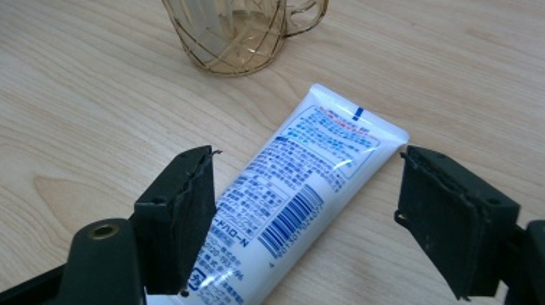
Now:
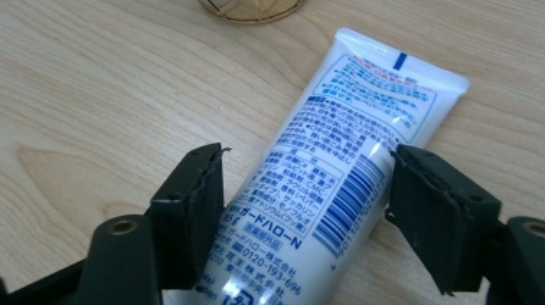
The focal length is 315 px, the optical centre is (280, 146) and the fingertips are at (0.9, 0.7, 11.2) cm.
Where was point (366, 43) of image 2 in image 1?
[333, 98]
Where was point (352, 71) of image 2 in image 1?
[315, 119]
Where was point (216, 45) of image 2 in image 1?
[202, 93]
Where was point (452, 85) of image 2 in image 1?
[396, 136]
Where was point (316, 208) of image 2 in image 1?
[263, 220]
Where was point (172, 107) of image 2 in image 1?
[164, 143]
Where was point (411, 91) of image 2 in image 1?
[360, 139]
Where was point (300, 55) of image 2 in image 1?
[270, 102]
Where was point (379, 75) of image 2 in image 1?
[339, 124]
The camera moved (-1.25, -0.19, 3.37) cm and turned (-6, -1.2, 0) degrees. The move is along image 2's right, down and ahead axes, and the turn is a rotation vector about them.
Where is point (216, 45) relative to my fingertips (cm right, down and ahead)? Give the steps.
In image 1: (202, 93)
Lens distortion: small
With the camera's turn undone = (202, 93) rotated by (6, 1.2, 0) degrees = (207, 59)
Parallax in y = 59 - 45 = 14 px
Pixels from centre = 59 - 146 = -87 px
Depth = (focal length * move down - pixels from centre * move ahead) / parallax = (315 * (-0.19) - (-87) * 3.37) / 14 = (-59.85 - (-293.19)) / 14 = 233.34 / 14 = 16.7 cm
Right of the camera = (x - centre x) * depth / focal length = (216 - 280) * 16.7 / 315 = -3.4 cm
Down from the camera = (y - centre y) * depth / focal length = (45 - 146) * 16.7 / 315 = -5.4 cm
From the fingertips = (right, down, depth) - fingertips = (-3.4, -5.4, 16.7) - (0.9, 0.7, 11.2) = (-4.3, -6.1, 5.5) cm
Between the fingers? no
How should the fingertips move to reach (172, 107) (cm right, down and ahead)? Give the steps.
In image 1: (164, 143)
Lens distortion: small
With the camera's turn undone = (164, 143) rotated by (6, 1.2, 0) degrees = (171, 110)
Parallax in y = 110 - 107 = 3 px, too small to triangulate
Depth by eye: about 14.7 cm
Right of the camera = (x - centre x) * depth / focal length = (172 - 280) * 14.7 / 315 = -5.0 cm
Down from the camera = (y - centre y) * depth / focal length = (107 - 146) * 14.7 / 315 = -1.8 cm
From the fingertips = (right, down, depth) - fingertips = (-5.0, -1.8, 14.7) - (0.9, 0.7, 11.2) = (-5.9, -2.5, 3.5) cm
Between the fingers? no
